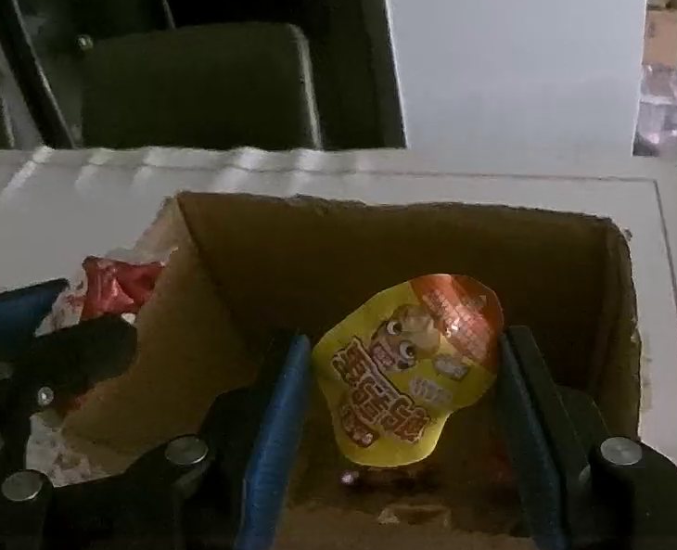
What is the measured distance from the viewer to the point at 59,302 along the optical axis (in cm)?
16.4

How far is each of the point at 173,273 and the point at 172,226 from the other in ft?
0.086

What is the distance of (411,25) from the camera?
1.212 meters

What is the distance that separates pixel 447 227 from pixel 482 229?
0.016 meters

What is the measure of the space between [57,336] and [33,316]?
0.086 feet

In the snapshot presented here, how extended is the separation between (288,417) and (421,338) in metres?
0.031

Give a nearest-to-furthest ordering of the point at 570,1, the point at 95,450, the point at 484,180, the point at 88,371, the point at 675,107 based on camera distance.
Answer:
the point at 88,371 < the point at 95,450 < the point at 484,180 < the point at 570,1 < the point at 675,107

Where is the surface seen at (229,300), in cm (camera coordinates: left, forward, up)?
(6.9, 35.7, -1.7)

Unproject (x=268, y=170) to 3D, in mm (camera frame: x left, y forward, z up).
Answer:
(72, 576, 105)

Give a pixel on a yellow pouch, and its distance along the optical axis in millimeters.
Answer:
(408, 366), 113 millimeters

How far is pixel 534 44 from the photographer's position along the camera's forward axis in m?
1.161

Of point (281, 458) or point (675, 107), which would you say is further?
point (675, 107)

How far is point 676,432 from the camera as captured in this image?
29.6cm

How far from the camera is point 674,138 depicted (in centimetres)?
132.4

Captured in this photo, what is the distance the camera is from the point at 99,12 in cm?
155.8

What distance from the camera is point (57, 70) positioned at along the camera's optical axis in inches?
70.17

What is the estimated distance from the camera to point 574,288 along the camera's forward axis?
0.845ft

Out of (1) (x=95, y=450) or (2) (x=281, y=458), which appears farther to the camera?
(1) (x=95, y=450)
